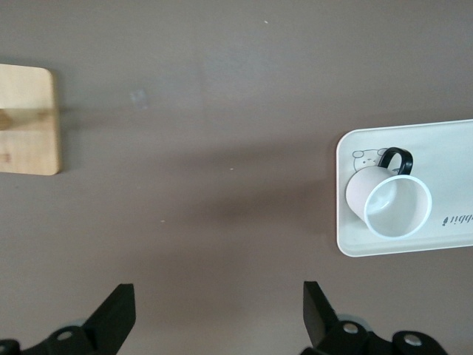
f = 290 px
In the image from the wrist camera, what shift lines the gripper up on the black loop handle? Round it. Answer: 24cm right and 7cm up in the gripper's frame.
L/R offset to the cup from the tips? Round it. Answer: Looks like 26cm right.
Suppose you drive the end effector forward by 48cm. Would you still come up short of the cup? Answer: Nope.
